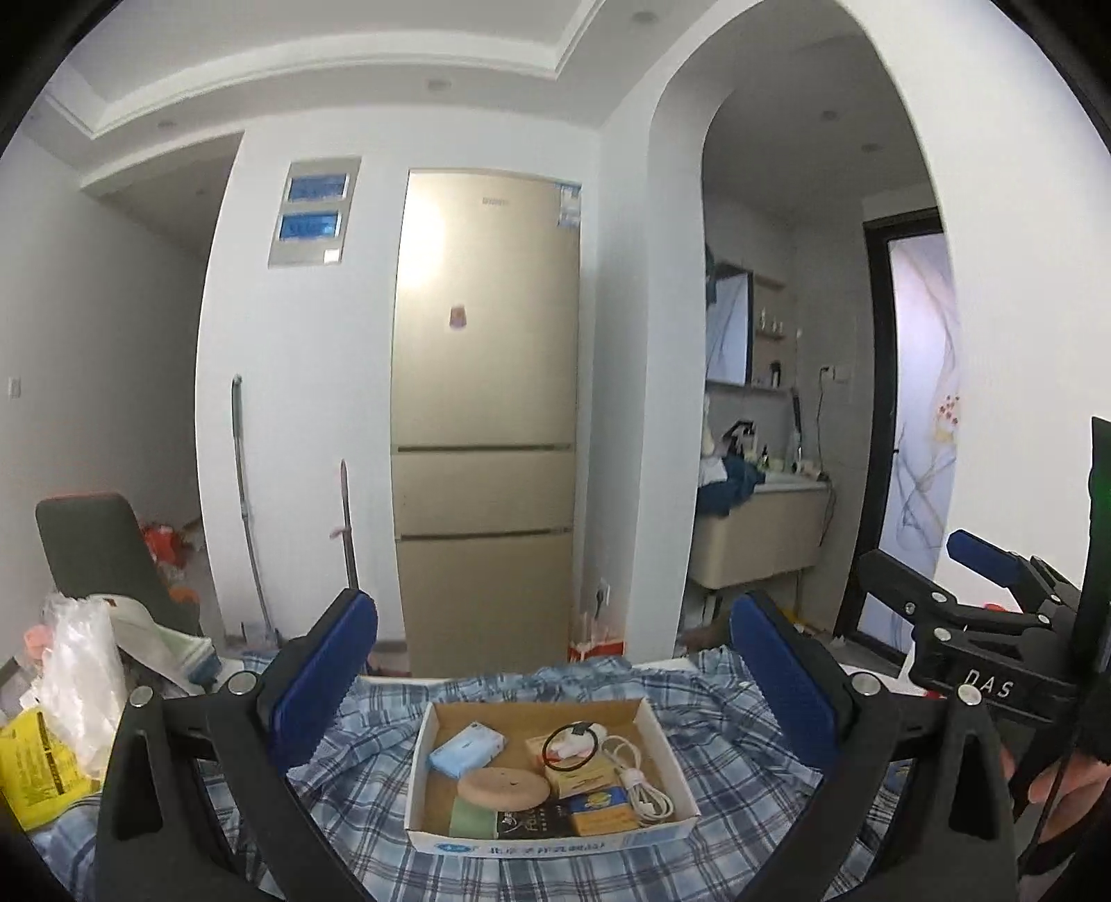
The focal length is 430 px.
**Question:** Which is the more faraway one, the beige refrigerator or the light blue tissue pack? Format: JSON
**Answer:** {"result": "beige refrigerator"}

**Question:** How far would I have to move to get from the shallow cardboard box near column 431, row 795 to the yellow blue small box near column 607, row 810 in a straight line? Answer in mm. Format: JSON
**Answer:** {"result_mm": 163}

